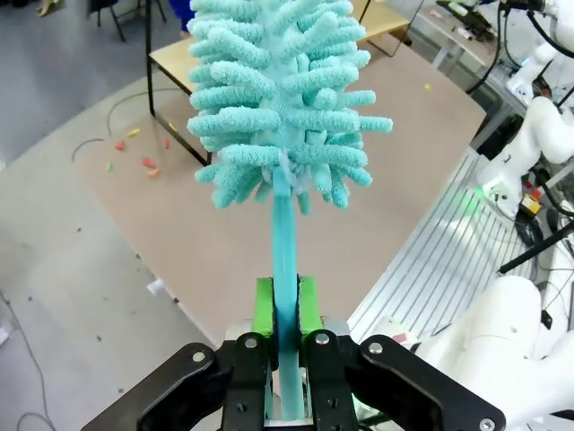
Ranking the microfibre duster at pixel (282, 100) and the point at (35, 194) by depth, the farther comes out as the point at (35, 194).
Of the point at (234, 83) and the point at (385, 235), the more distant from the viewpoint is the point at (385, 235).
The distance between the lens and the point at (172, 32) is 222.8 centimetres.
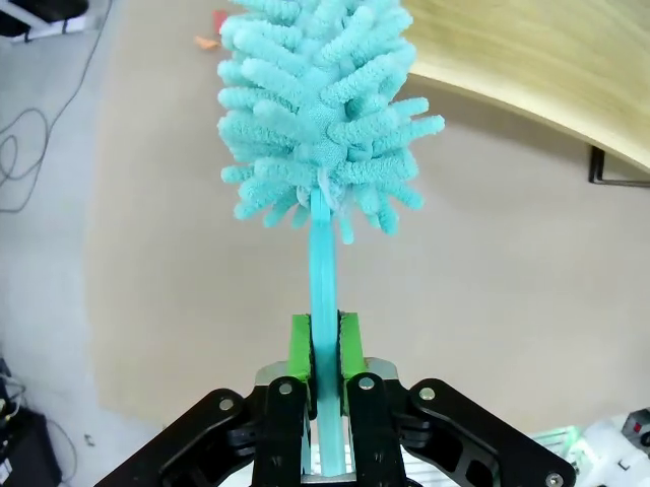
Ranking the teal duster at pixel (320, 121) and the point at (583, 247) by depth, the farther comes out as the point at (583, 247).
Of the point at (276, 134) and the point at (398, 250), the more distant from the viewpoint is the point at (398, 250).
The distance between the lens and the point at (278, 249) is 38.2 centimetres.
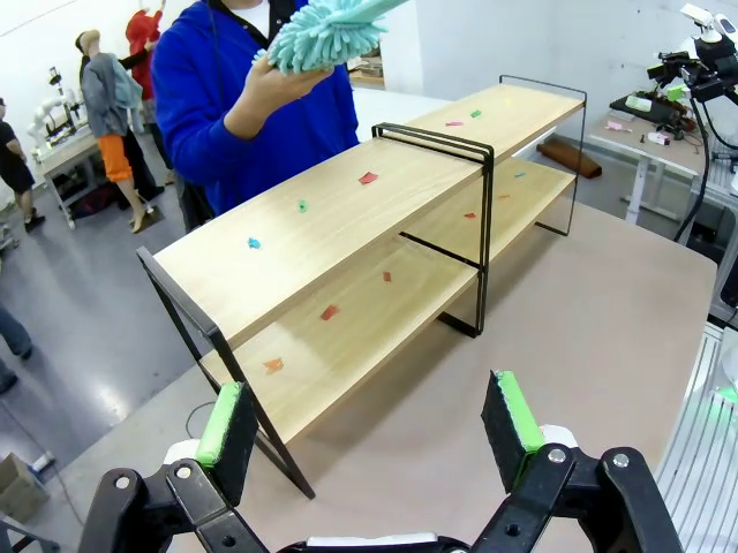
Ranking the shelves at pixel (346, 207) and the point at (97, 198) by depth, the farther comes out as the point at (97, 198).
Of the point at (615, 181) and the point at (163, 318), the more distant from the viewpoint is the point at (615, 181).
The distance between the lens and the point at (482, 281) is 64.9 centimetres.
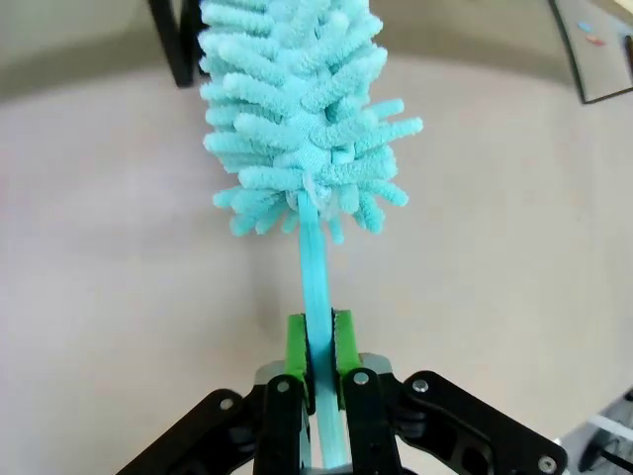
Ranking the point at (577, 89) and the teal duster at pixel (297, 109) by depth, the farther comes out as the point at (577, 89).
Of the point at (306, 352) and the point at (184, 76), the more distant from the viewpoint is the point at (184, 76).
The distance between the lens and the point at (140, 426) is 22.2 centimetres.
